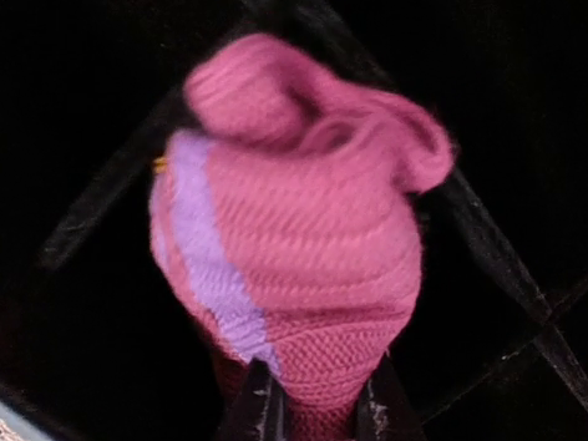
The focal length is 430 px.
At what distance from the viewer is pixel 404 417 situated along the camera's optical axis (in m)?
0.060

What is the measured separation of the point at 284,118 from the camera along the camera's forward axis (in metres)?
0.065

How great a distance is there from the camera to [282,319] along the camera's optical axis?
6.8cm

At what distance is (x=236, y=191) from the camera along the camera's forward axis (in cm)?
6.7

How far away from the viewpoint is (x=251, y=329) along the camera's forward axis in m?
0.071

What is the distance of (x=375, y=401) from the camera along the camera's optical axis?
0.063 m

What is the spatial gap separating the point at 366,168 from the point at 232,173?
0.021m

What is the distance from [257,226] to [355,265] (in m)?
0.016

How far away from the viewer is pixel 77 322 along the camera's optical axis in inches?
2.73

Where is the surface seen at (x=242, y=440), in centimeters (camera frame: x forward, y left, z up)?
(5.7, 0.8, -3.3)

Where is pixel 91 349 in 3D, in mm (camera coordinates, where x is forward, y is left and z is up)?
(69, 37, -23)

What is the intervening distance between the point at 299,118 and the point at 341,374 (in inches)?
1.65

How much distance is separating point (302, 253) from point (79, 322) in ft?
0.140

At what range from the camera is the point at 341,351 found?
0.066 m

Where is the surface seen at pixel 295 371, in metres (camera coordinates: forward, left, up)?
(0.066, 0.000, -0.025)

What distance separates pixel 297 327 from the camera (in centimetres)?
6.7
